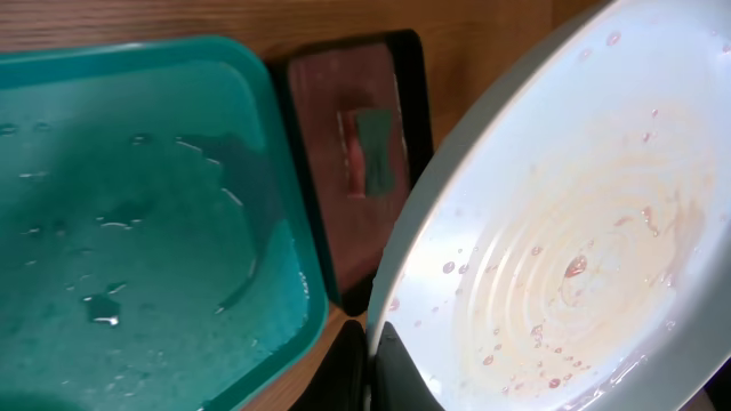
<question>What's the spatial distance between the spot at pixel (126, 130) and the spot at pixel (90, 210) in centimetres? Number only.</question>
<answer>5.7</answer>
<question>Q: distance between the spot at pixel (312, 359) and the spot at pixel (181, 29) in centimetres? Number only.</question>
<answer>34.0</answer>
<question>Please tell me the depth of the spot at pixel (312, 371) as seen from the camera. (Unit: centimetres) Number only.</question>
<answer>41.6</answer>
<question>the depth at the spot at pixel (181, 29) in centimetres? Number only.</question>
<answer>26.5</answer>
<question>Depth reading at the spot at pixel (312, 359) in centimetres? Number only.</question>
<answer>41.1</answer>
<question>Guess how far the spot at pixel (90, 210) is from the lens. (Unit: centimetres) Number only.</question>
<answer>24.1</answer>
